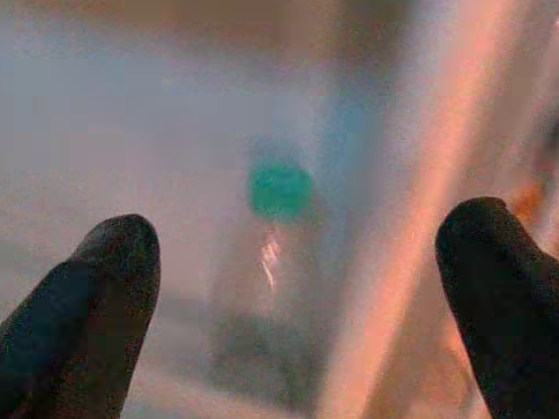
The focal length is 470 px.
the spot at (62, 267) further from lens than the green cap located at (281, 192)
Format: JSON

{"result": false}

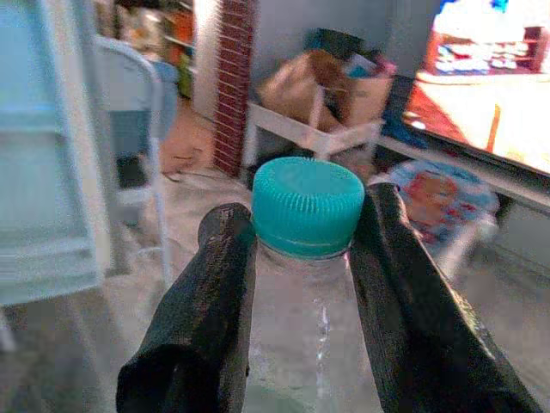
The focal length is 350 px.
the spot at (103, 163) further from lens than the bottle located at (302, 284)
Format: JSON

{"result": true}

